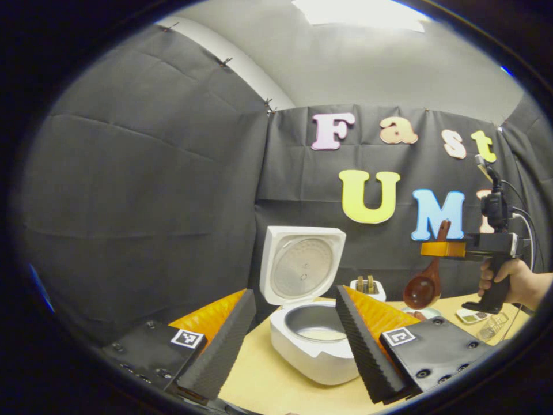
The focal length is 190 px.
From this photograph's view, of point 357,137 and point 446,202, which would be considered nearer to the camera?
point 446,202

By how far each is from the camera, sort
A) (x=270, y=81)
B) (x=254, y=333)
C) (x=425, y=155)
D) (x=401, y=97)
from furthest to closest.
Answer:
1. (x=270, y=81)
2. (x=401, y=97)
3. (x=425, y=155)
4. (x=254, y=333)

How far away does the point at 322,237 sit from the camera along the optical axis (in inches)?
19.48

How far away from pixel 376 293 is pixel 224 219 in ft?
2.713

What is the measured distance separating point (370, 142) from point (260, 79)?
2118 millimetres

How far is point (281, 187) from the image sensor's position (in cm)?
116.2

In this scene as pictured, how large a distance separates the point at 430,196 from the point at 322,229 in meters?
0.790

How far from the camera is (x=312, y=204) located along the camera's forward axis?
1.059 m

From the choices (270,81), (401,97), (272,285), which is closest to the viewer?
(272,285)

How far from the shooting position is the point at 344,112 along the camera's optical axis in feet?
3.683

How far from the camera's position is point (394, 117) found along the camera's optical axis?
934mm

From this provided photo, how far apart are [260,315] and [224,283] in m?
0.385

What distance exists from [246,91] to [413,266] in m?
1.684

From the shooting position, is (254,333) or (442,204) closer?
(254,333)

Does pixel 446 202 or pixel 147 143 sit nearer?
pixel 147 143

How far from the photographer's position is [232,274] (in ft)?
3.183

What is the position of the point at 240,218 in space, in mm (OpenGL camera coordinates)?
(-213, -70, -1069)

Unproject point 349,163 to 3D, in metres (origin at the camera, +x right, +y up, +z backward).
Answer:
(0.438, 0.309, -1.027)

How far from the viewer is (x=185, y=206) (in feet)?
2.469

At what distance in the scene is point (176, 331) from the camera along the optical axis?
0.065 m

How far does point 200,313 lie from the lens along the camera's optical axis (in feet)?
0.315

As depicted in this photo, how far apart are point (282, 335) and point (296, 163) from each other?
107.7 cm

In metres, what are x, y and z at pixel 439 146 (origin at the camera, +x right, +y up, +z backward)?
(1.005, 0.452, -0.751)
